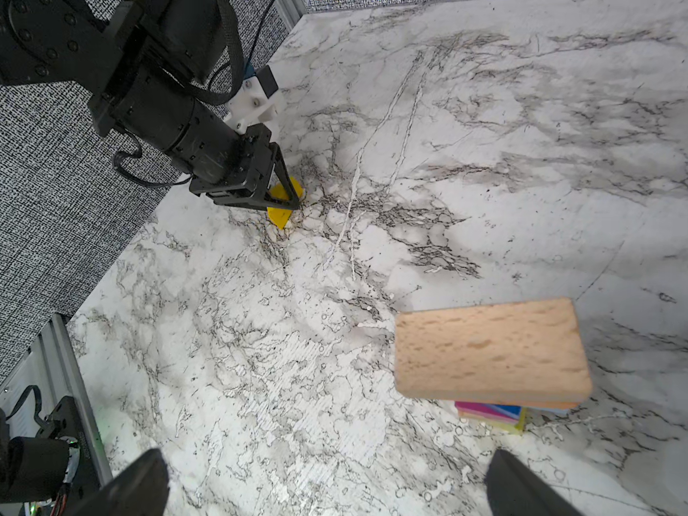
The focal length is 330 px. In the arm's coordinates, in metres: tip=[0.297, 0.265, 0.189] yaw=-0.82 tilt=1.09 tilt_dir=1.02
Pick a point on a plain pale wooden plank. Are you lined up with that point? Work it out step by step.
Plain pale wooden plank: at (503, 353)
Going straight down, the gripper lands at: (439, 485)
Offset right in the picture ≈ 0.053 m
Offset up in the picture ≈ 0.031 m
Picture right, in the arm's axes = (cos(yaw), sin(yaw)) = (cos(-0.82), sin(-0.82)) = (0.682, -0.731)
Picture up, in the arm's axes = (-sin(yaw), cos(yaw)) = (0.731, 0.682)
Move = offset right * picture right + offset up * picture up = 0.053 * (0.682, -0.731) + 0.031 * (0.731, 0.682) = (0.059, -0.018) m
Target = tip + move = (0.297, 0.265) + (0.059, -0.018) = (0.356, 0.247) m
Distance to move = sqrt(0.059^2 + (-0.018)^2) = 0.062 m
Lined up (within 0.02 m)? 0.062 >= 0.02, so no
